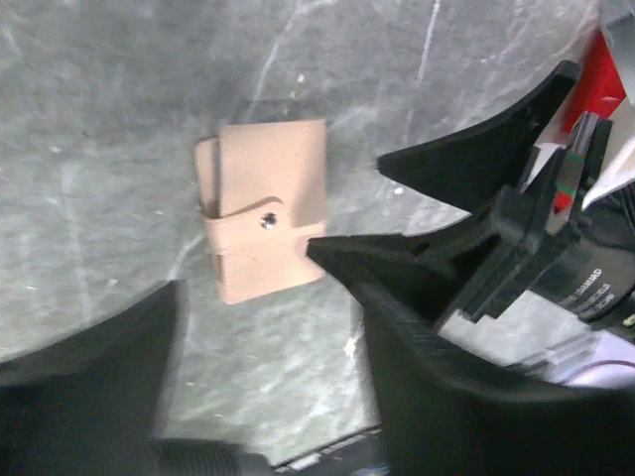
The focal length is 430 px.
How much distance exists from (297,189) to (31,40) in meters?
0.148

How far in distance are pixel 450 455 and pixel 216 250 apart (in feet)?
0.639

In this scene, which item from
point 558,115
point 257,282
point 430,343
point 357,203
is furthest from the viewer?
point 558,115

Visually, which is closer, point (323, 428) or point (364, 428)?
point (323, 428)

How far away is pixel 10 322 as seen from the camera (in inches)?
7.85

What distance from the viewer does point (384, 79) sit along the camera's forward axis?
0.290 m

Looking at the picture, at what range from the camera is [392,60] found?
287 mm

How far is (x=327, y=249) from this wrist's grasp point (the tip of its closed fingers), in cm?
8.1

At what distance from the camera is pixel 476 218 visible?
16.7 centimetres

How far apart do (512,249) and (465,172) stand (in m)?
0.123

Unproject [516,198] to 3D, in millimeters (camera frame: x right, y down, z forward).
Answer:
(69, -14, 155)

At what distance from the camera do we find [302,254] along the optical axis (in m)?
0.273

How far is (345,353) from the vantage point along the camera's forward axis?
37.9 centimetres

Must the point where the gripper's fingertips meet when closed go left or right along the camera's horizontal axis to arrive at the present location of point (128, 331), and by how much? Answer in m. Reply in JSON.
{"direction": "left", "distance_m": 0.027}

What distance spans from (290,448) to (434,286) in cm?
26.4

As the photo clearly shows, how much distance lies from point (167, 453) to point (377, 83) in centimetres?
27.9

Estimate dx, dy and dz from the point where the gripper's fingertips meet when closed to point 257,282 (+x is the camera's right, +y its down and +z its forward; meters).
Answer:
(-0.020, 0.009, 0.115)

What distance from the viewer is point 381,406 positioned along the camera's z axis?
0.115 metres

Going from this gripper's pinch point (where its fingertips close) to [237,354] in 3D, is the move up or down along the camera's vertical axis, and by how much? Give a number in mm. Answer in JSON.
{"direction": "down", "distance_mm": 64}

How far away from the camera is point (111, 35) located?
0.183 metres

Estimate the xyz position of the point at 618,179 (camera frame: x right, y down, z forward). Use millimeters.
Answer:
(110, -21, 164)

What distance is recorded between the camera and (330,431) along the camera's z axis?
0.413 meters

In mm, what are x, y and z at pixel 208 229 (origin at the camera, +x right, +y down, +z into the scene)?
(-63, -5, 242)

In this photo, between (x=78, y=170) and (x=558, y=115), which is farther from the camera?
(x=558, y=115)

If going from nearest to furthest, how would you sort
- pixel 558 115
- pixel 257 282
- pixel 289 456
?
pixel 257 282 → pixel 289 456 → pixel 558 115

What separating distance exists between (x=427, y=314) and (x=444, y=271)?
3.4 cm

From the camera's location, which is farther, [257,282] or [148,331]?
[257,282]
